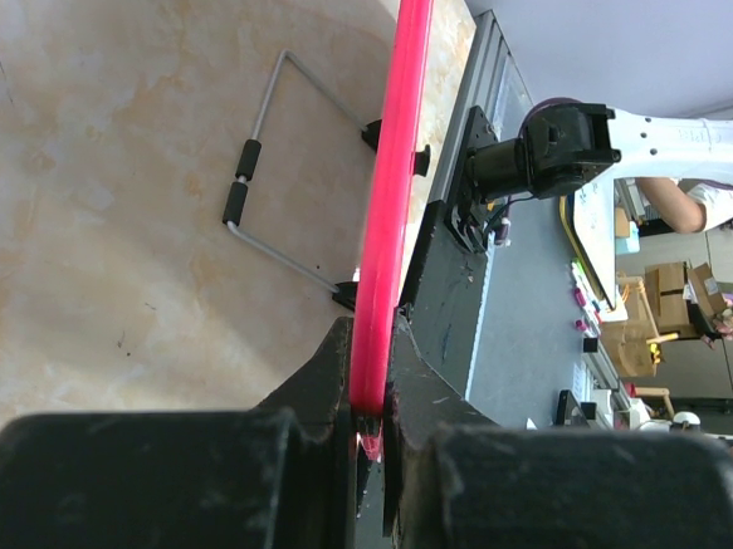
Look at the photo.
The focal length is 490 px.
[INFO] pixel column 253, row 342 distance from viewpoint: 30.1 centimeters
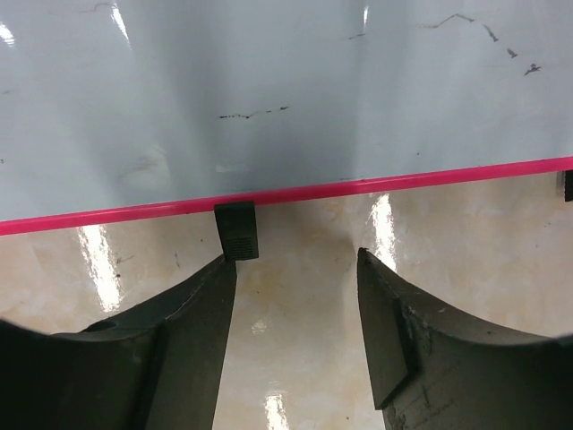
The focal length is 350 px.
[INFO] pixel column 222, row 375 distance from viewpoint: 16.2 centimeters
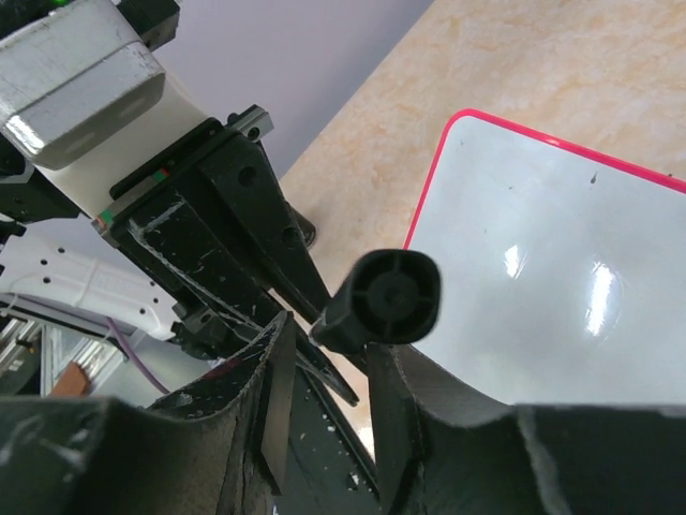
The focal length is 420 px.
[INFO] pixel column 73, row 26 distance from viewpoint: 10.2 centimeters
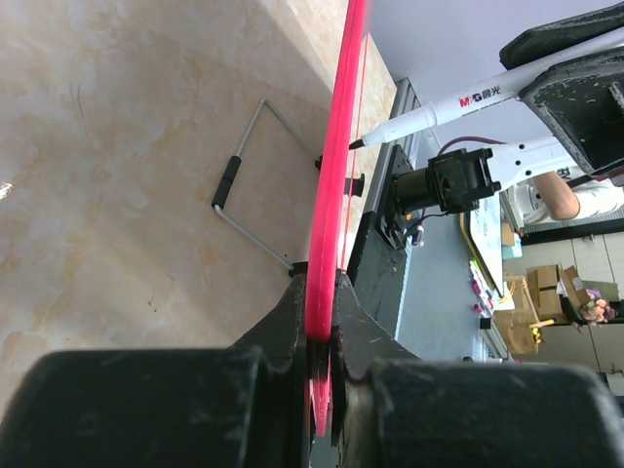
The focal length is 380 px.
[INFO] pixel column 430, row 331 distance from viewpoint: 64.5 centimeters
